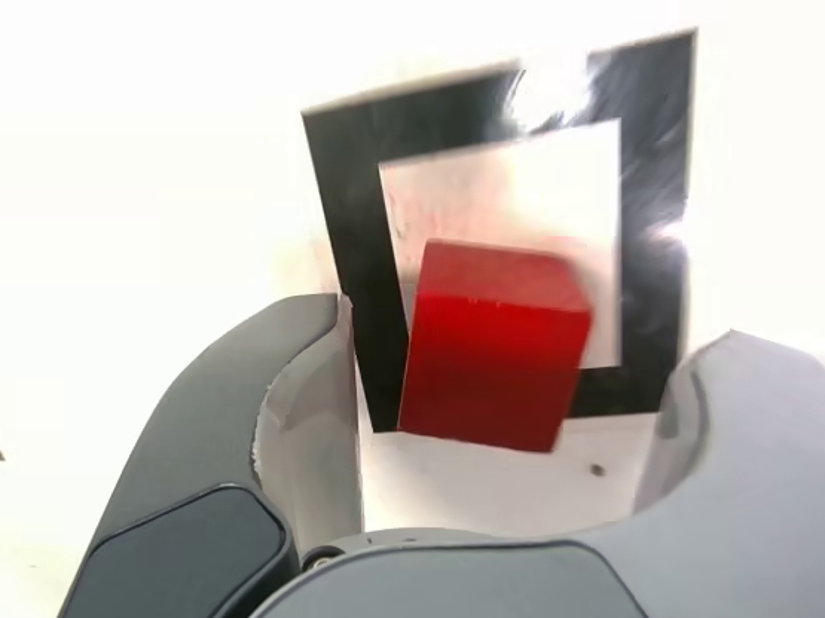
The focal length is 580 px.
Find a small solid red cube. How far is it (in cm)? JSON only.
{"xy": [494, 343], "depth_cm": 13.7}
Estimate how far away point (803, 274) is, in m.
0.154
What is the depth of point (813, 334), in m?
0.161
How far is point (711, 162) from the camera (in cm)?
14.6
